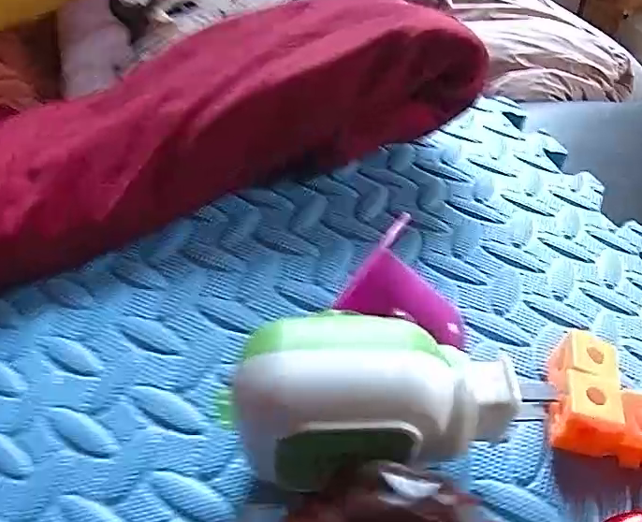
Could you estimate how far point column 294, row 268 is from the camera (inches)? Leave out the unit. 9.4
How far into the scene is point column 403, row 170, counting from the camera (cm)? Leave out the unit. 29.8
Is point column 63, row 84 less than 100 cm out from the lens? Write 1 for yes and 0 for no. 1
